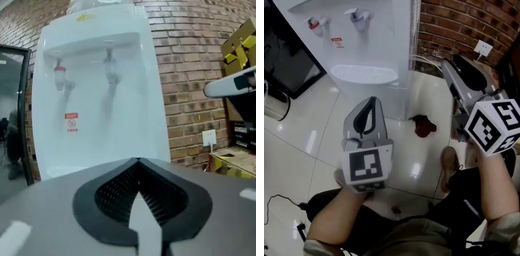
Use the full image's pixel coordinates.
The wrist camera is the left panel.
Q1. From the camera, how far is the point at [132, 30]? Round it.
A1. That's 19cm.

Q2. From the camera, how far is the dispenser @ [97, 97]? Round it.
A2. That's 24cm.

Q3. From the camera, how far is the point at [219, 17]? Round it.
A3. That's 46cm.

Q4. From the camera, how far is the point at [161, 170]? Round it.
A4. That's 9cm.

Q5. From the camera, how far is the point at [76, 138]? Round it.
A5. That's 25cm.

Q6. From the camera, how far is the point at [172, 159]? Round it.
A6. That's 63cm.

